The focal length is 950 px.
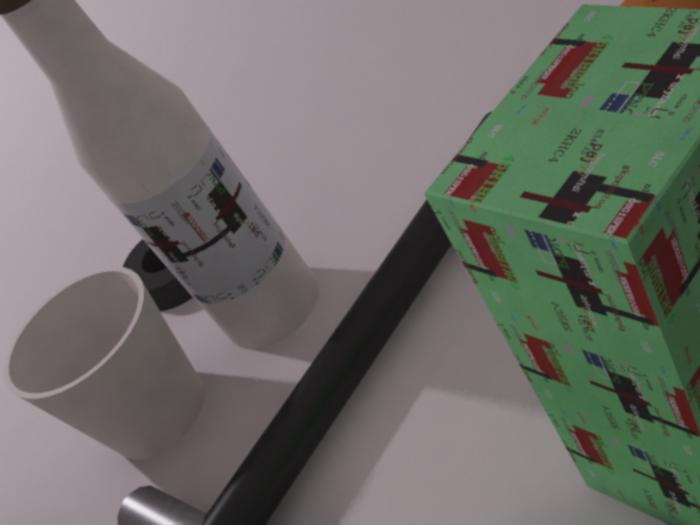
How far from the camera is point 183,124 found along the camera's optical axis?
44.4cm

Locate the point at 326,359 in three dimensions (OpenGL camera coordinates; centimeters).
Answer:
(-1.1, -4.6, -45.3)

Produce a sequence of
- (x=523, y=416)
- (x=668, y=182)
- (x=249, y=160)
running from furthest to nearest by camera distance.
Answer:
(x=249, y=160) > (x=523, y=416) > (x=668, y=182)

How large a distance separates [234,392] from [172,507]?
3.37 inches

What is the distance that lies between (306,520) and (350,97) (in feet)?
1.072

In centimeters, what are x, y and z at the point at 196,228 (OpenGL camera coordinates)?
(-7.4, 1.6, -46.3)

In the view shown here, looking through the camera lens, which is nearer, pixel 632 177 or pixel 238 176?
pixel 632 177

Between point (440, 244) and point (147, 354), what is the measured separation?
15.6 centimetres

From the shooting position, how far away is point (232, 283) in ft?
1.600

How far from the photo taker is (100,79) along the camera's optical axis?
422mm

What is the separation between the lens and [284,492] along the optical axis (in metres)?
0.432

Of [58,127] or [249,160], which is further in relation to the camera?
[58,127]

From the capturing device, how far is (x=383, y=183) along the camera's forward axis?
1.878ft

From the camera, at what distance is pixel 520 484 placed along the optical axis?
0.389 metres

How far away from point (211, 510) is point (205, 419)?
0.086 m

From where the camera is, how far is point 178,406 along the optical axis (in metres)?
0.492

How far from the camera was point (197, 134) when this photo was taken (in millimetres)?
452
